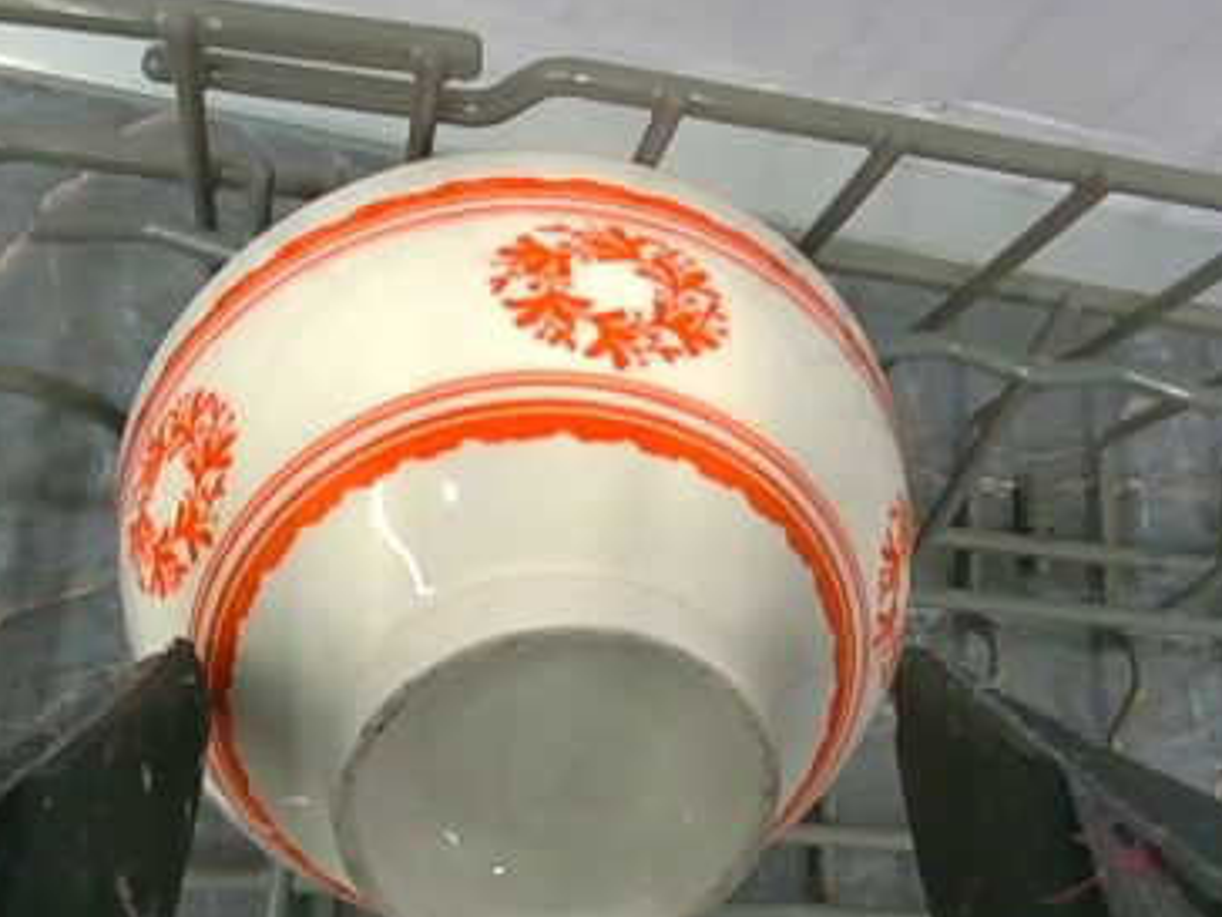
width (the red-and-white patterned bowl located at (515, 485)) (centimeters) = 9.7
